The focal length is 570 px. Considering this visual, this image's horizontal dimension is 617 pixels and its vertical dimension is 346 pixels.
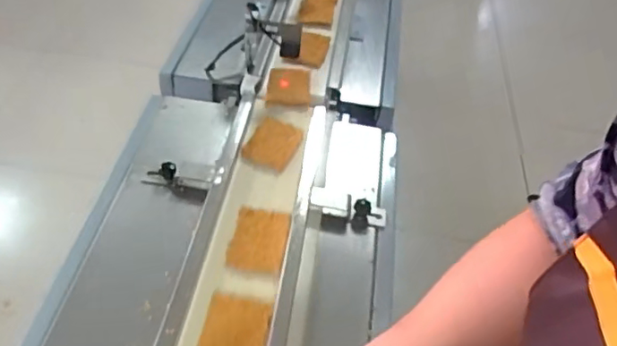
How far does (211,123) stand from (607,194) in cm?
59.6

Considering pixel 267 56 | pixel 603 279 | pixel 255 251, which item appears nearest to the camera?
pixel 603 279

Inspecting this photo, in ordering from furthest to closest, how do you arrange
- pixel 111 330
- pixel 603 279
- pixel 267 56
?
pixel 267 56, pixel 111 330, pixel 603 279

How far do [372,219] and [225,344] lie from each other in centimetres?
26.0

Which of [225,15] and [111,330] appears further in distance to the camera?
[225,15]

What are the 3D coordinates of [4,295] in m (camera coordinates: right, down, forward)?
(-0.771, 0.310, 1.431)

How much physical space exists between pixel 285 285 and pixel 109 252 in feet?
0.86

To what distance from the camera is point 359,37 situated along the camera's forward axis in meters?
1.04

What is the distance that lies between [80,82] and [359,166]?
4.358 ft

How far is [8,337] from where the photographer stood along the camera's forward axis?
135.1cm

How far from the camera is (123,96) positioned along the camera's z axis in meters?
1.91

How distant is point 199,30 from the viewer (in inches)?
40.40

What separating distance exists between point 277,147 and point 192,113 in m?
0.14

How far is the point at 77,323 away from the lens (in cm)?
78.9

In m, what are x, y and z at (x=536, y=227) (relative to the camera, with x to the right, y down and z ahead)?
(0.163, 0.039, 0.427)

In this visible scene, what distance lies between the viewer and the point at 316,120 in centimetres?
87.4

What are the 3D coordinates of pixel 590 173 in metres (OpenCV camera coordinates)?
(0.181, -0.001, 0.383)

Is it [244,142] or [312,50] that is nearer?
[244,142]

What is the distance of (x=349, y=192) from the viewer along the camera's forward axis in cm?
79.0

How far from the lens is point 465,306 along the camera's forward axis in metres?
0.42

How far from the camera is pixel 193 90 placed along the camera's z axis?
93.8 centimetres

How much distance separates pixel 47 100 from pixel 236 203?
4.295 ft
